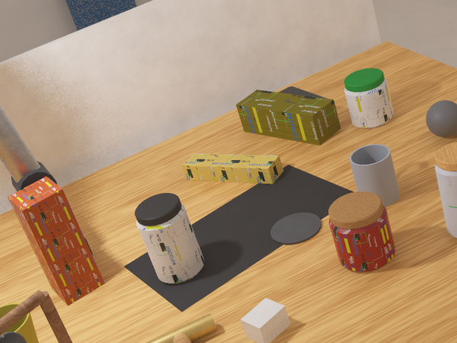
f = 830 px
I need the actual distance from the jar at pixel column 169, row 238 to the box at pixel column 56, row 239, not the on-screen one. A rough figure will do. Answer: About 0.2 m apart.
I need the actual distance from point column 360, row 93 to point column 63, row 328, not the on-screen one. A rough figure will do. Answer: About 0.8 m apart.
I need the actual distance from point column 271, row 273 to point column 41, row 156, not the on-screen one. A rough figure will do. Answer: About 0.7 m apart.
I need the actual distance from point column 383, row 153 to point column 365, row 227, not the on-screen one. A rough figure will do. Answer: About 0.2 m apart.
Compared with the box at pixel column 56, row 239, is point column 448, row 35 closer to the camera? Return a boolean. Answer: false
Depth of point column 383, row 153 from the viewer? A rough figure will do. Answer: Around 1.4 m.
